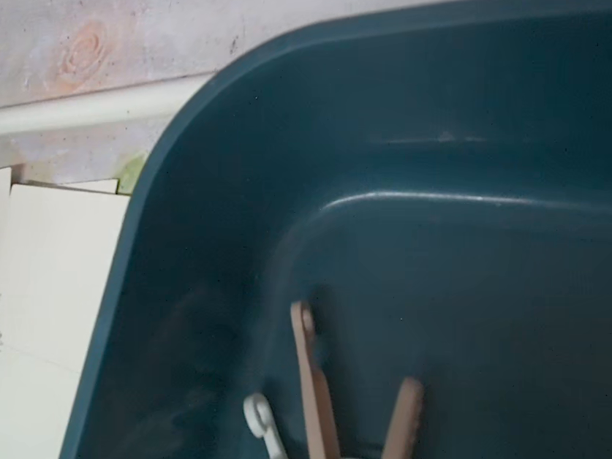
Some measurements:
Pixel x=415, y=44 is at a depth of 11.1 centimeters.
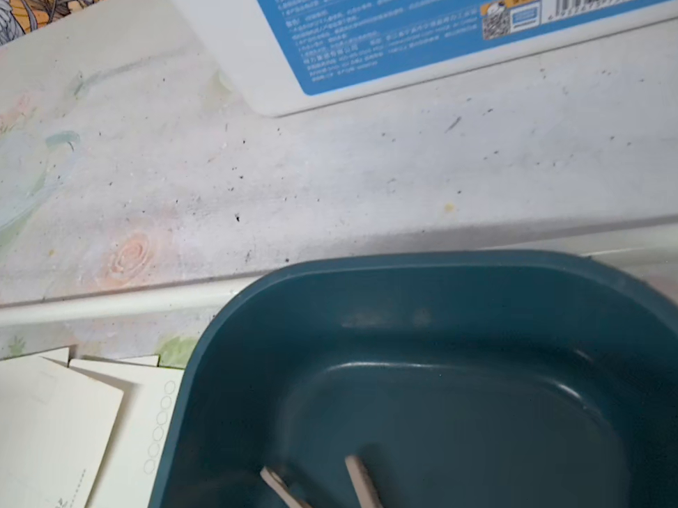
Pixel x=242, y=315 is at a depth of 18.2 centimeters.
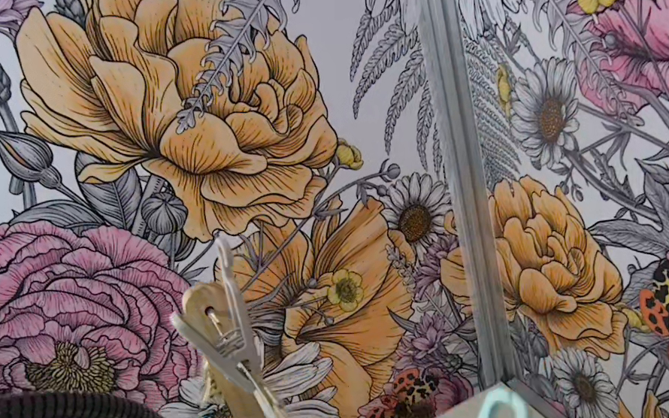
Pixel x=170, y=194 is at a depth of 65.0 centimeters.
